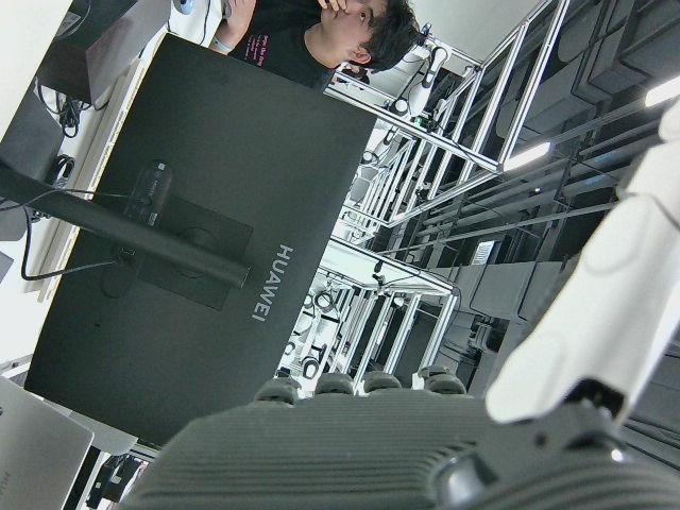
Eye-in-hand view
[request] Camera-wise, the surface at column 68, row 446 or the surface at column 524, row 460, which is closer?
[reply] Of the two, the surface at column 68, row 446 and the surface at column 524, row 460, the one nearest the camera is the surface at column 524, row 460.
[request] Camera-wise, the surface at column 206, row 294 or the surface at column 497, row 477, which is closer?
[reply] Of the two, the surface at column 206, row 294 and the surface at column 497, row 477, the one nearest the camera is the surface at column 497, row 477.
[request] Camera-wise, the surface at column 364, row 445 or the surface at column 268, row 159, which is closer?
[reply] Of the two, the surface at column 364, row 445 and the surface at column 268, row 159, the one nearest the camera is the surface at column 364, row 445.
[request] Between the surface at column 524, row 460 and the surface at column 364, row 445, what's the distance?
[reply] Measured point to point, the surface at column 524, row 460 and the surface at column 364, row 445 are 2.9 centimetres apart.
[request] Distance of the surface at column 664, row 489 from the lens?
[reply] From the viewpoint of this photo, the surface at column 664, row 489 is 7.4 centimetres away.
[request] Estimate the true distance between the surface at column 664, row 489 and the surface at column 206, row 294.
[reply] Going straight from the surface at column 664, row 489 to the surface at column 206, row 294 covers 62.1 centimetres.
